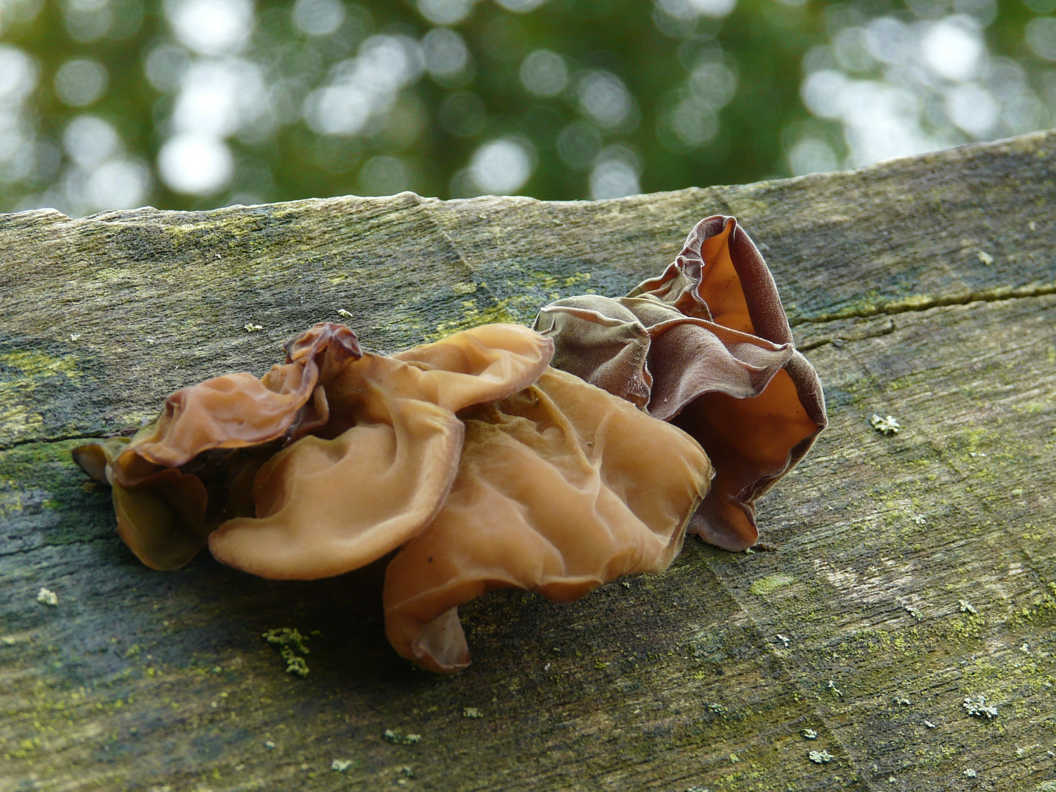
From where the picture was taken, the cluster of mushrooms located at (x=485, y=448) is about 15.7cm away.
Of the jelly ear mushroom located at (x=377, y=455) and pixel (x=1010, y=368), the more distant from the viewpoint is pixel (x=1010, y=368).
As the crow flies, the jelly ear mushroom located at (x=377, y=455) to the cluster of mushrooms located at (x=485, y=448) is 1.4cm.
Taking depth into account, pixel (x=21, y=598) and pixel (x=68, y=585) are 0.6cm apart.
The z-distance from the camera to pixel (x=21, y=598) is 15.6cm.
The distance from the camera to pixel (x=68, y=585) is 15.8cm.
